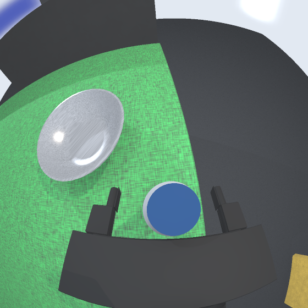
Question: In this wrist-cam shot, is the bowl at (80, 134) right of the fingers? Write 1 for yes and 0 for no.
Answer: 0

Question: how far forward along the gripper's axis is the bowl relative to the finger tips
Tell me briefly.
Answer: Close to 0.116 metres.

